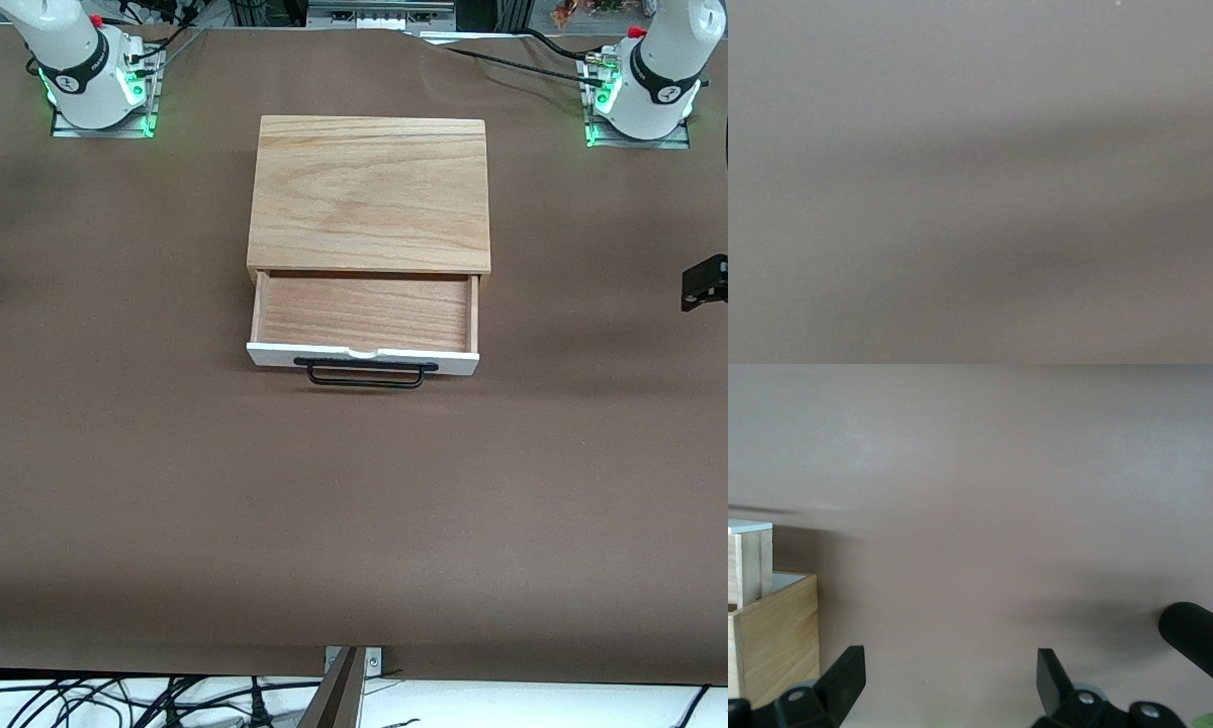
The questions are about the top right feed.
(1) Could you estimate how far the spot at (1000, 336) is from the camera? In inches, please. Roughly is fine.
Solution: ~21 inches
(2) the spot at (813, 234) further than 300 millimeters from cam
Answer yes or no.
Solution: yes
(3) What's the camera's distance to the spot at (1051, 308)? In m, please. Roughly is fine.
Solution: ~0.53 meters
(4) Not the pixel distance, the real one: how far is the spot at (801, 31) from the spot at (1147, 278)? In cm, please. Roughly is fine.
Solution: ~30 centimeters
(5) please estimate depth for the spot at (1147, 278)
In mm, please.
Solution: ~513 millimeters
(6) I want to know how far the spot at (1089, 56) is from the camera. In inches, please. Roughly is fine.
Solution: ~19 inches
